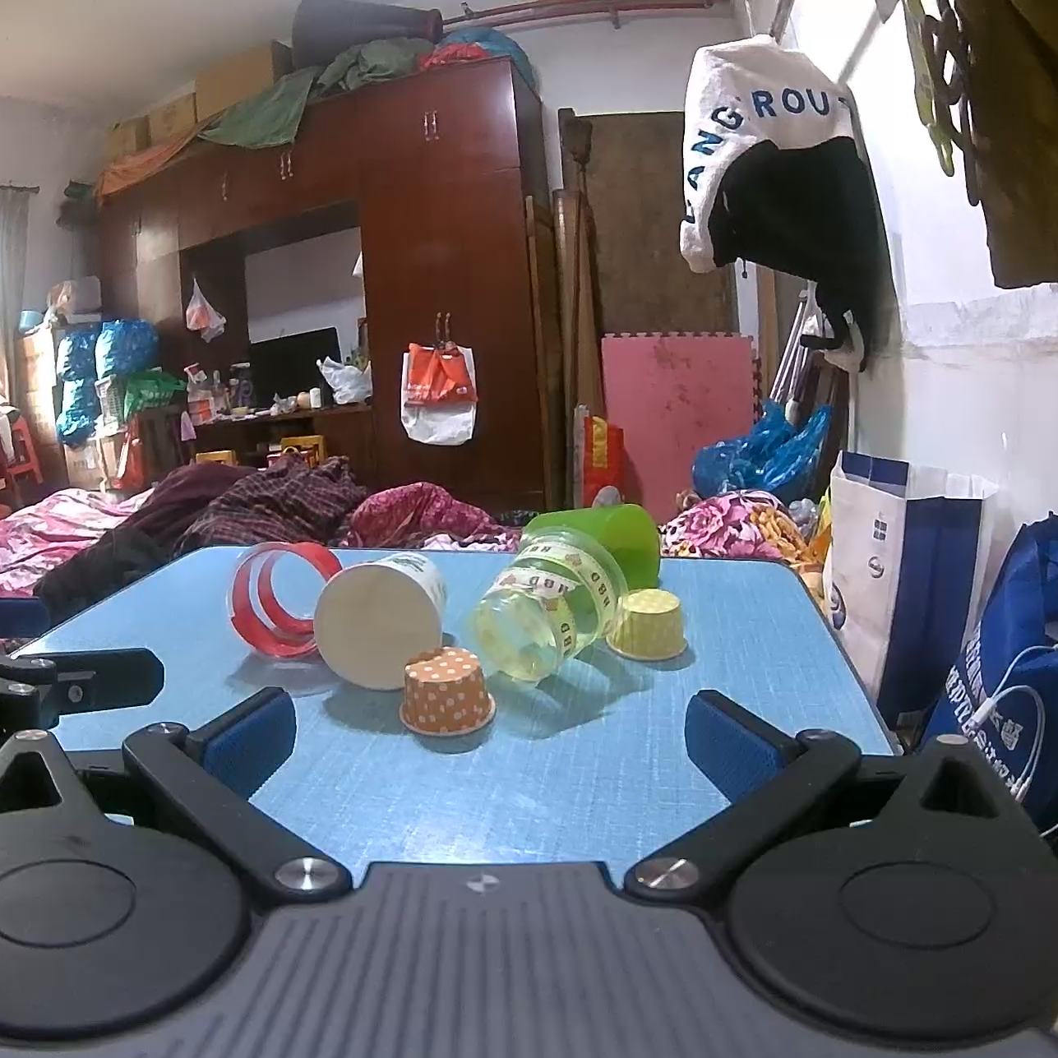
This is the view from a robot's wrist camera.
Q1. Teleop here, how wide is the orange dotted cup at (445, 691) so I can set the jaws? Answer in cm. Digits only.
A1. 4.2

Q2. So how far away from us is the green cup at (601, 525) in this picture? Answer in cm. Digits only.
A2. 38.8

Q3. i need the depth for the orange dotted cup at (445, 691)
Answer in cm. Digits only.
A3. 28.9

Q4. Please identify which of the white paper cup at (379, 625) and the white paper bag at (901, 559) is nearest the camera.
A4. white paper cup

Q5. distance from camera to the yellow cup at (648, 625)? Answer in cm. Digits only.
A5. 34.5

